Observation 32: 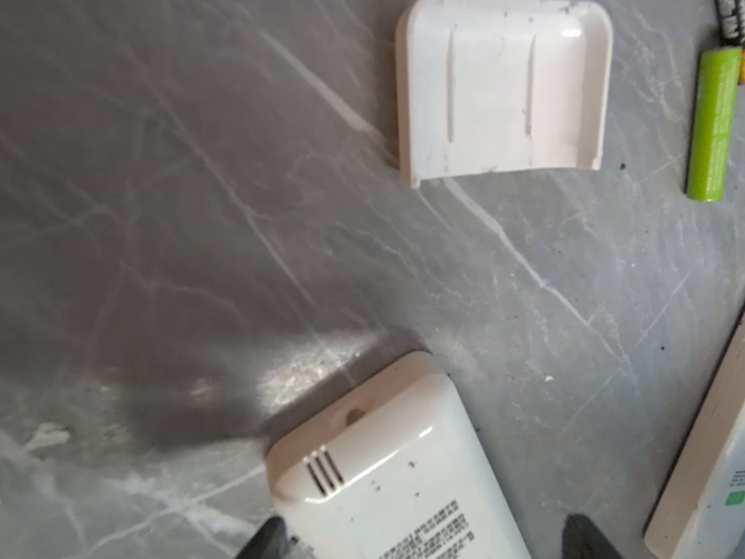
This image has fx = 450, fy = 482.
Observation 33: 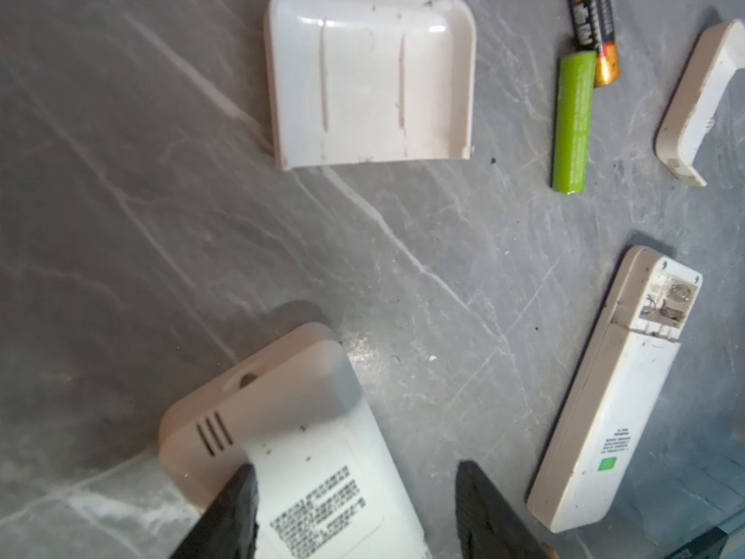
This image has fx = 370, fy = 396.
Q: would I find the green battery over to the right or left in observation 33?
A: Right
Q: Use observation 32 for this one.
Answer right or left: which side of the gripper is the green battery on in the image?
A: Right
